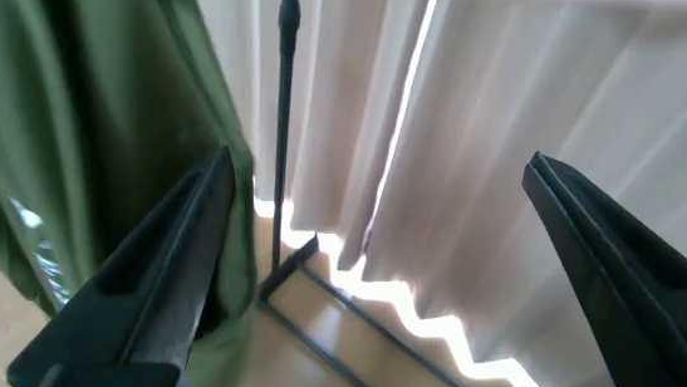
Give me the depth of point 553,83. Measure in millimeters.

about 623 mm

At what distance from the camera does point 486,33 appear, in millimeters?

about 626 mm

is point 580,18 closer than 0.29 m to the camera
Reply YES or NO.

NO

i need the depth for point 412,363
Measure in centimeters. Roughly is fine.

about 109 cm

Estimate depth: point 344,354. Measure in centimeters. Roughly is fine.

about 109 cm

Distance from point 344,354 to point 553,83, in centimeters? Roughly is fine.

about 83 cm

